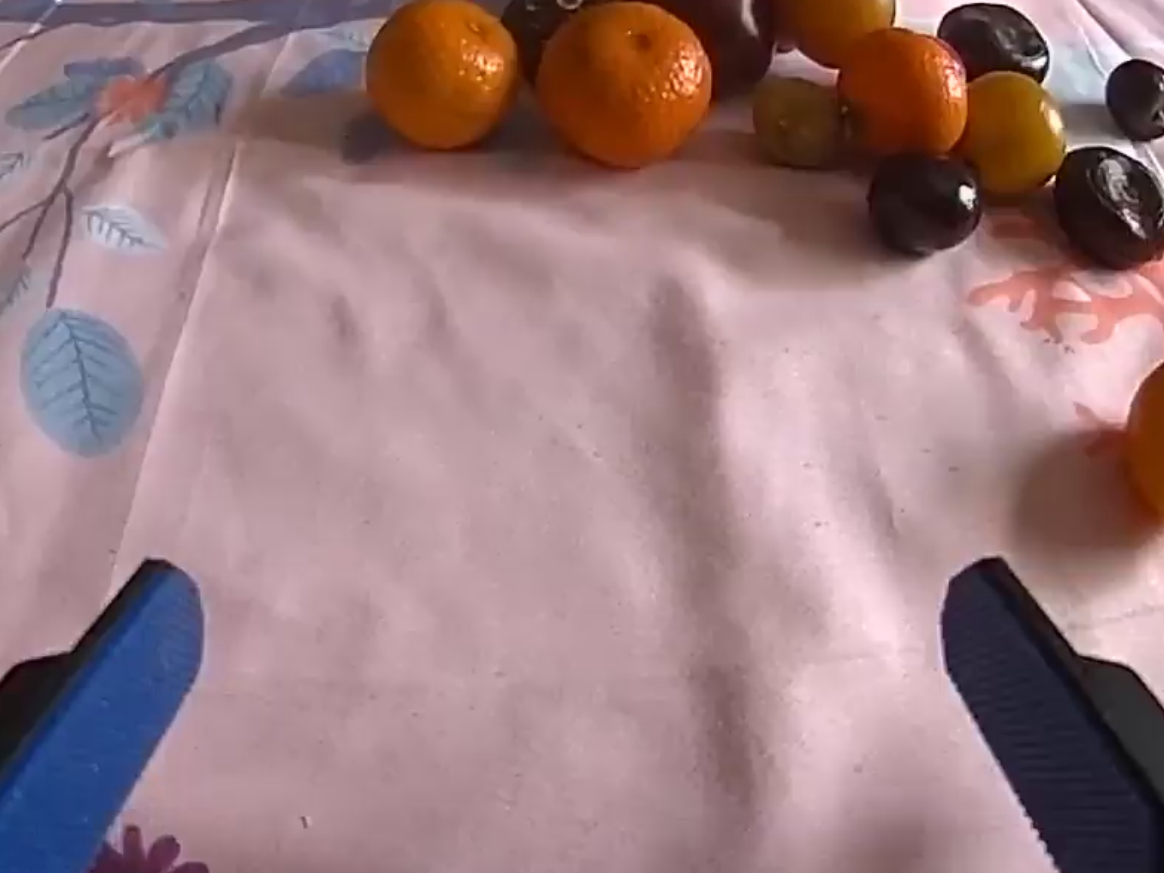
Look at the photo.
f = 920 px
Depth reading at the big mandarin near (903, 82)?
22.5 centimeters
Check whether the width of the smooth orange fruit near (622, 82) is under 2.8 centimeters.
no
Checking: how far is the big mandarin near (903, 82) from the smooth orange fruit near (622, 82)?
7.5 centimeters
